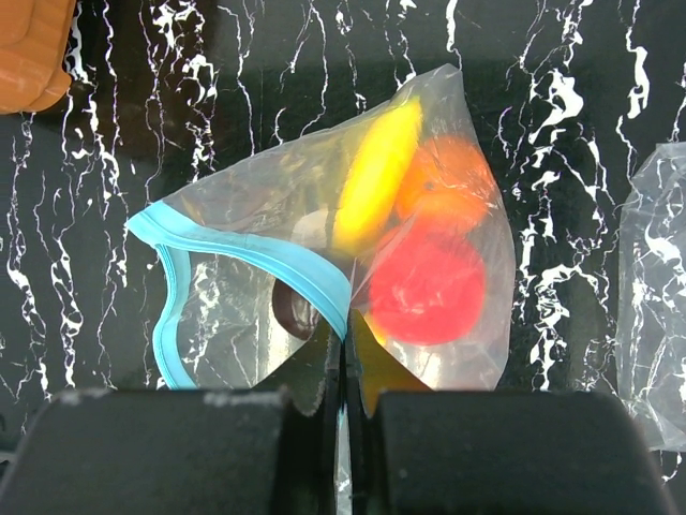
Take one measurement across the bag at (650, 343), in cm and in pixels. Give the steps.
Physical size ≈ 23.1 cm
Edge pixels: (650, 157), (650, 445)
Size in the image = 445 − 157 = 288 px
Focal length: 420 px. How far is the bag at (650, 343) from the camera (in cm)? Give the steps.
Depth = focal length × physical size / size in the image = 420 × 23.1 / 288 = 33.7 cm
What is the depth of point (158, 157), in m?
0.397
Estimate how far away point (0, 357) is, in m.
0.454
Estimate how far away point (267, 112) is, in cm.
37.3
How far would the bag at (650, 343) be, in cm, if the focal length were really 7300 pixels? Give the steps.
Depth = focal length × physical size / size in the image = 7300 × 23.1 / 288 = 585.5 cm
